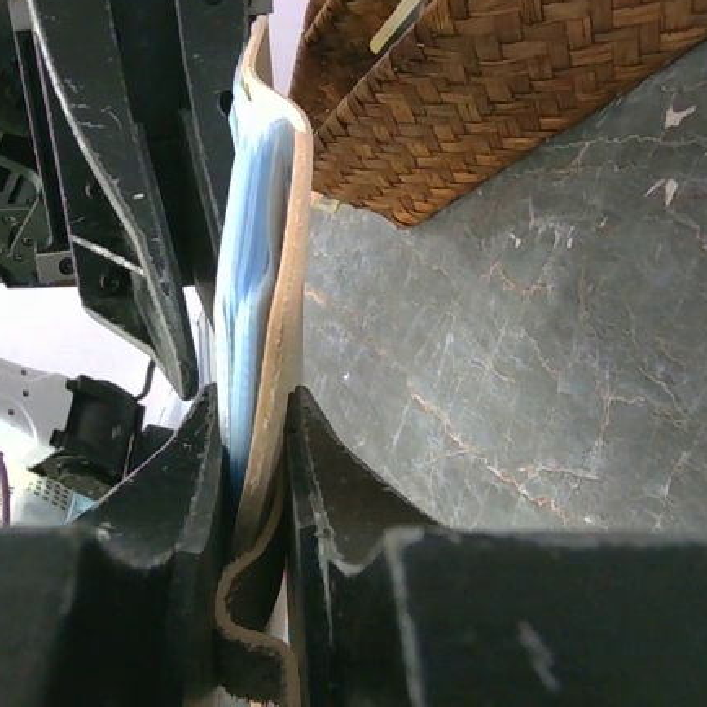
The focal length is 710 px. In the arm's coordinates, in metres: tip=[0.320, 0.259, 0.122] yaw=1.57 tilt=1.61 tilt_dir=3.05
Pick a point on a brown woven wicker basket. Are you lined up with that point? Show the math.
Brown woven wicker basket: pixel (564, 7)
Where the gripper would land, going straight down: (666, 510)
Gap right in the picture ≈ 0.070 m (as if seen from straight overhead; perspective puts the point's pixel left of the landing spot)
Gap up in the picture ≈ 0.119 m
Picture right, in the arm's axes = (cos(yaw), sin(yaw)) = (cos(1.57), sin(1.57)) = (0.001, 1.000)
Picture up, in the arm's axes = (-sin(yaw), cos(yaw)) = (-1.000, 0.001)
Move = gap right × picture right + gap up × picture up = 0.070 × (0.001, 1.000) + 0.119 × (-1.000, 0.001) = (-0.119, 0.070) m
New position = tip + move = (0.320, 0.259) + (-0.119, 0.070) = (0.201, 0.329) m
Distance to move = √((-0.119)² + 0.070²) = 0.138 m
Lined up (within 0.02 m)? 0.138 ≥ 0.02, so no
